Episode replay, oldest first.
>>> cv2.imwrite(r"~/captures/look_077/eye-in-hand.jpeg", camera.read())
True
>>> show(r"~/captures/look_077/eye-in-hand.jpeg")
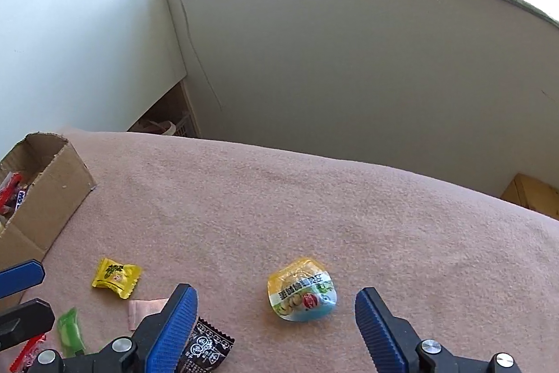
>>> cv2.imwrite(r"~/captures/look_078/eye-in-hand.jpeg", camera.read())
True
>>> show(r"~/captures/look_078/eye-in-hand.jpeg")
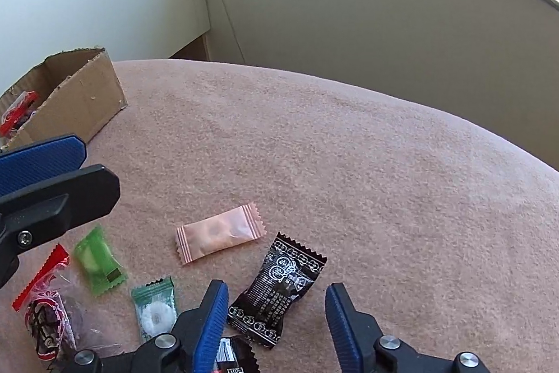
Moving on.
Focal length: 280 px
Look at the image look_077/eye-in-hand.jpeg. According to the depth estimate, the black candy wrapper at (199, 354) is one hundred forty-nine millimetres from the camera.
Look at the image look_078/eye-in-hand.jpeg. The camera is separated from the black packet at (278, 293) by one hundred twenty-six millimetres.
